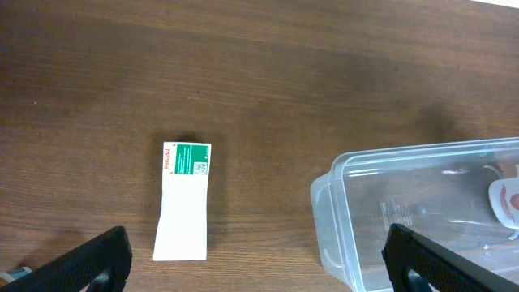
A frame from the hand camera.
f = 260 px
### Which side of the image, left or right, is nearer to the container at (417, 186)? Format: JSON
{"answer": "right"}

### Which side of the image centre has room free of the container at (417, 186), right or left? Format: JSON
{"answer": "left"}

